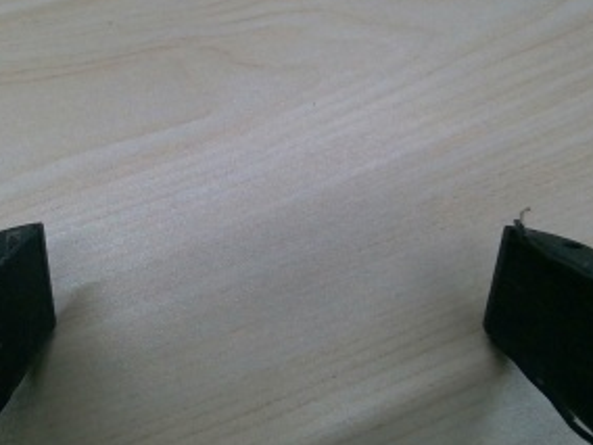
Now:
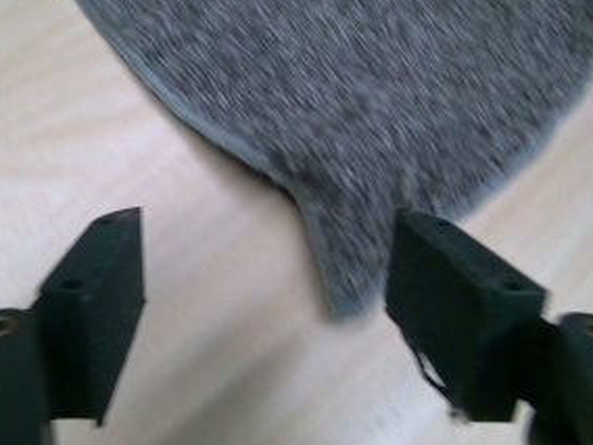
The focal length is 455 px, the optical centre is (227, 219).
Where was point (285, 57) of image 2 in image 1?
out of view
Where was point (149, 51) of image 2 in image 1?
out of view
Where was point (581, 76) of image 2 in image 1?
out of view
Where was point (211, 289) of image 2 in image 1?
[580, 187]
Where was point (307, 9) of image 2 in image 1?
out of view
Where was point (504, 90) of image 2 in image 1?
out of view
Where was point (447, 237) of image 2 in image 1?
on the gripper
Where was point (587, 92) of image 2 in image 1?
out of view
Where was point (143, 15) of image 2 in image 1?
out of view
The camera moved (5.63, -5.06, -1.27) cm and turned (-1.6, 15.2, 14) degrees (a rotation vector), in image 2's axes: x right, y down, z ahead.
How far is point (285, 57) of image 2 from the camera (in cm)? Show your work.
Same point in image 1: out of view, so can't triangulate
Estimated depth ≈ 19.1 cm
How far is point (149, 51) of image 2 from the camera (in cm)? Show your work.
Same point in image 1: out of view, so can't triangulate
Estimated depth ≈ 18.4 cm
